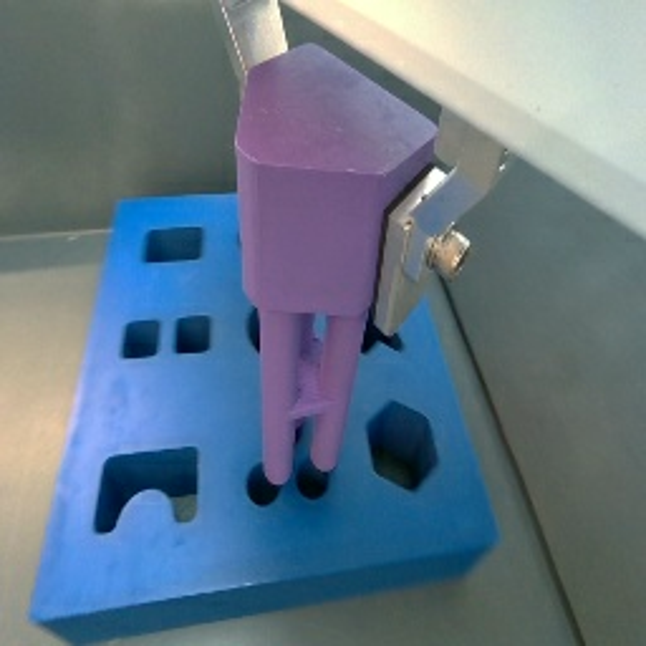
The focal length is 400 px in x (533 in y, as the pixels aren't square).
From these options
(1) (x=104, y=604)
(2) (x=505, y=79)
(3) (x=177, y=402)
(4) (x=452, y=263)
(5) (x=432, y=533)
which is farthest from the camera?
(3) (x=177, y=402)

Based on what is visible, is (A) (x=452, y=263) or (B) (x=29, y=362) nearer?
(A) (x=452, y=263)

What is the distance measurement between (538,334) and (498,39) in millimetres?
262

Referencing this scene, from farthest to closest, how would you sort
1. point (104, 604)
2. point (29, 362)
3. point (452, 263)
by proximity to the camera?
point (29, 362) → point (104, 604) → point (452, 263)

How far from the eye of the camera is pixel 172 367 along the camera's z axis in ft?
0.80

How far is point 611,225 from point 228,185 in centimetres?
31.2

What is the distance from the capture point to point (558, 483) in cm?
25.2

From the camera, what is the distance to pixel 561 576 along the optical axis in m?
0.24

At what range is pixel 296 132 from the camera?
107 mm

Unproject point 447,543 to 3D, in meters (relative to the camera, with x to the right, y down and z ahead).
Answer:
(0.068, 0.085, 0.202)

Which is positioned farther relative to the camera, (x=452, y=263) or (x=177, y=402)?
(x=177, y=402)

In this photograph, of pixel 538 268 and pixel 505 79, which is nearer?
pixel 505 79

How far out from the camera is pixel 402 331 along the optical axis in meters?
0.27

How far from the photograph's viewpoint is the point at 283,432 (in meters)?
0.17

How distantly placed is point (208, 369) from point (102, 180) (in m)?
0.20

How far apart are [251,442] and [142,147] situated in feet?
0.79

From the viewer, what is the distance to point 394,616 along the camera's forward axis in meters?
0.23

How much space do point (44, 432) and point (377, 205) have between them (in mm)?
273

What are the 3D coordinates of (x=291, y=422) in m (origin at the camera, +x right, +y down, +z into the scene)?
(-0.011, 0.033, 0.172)

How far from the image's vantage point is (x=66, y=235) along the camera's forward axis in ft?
1.19

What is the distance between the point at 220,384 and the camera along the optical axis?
9.40 inches

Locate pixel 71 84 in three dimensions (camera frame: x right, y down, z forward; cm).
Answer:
(-19.7, -14.5, 31.5)

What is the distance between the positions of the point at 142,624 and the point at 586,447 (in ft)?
0.89
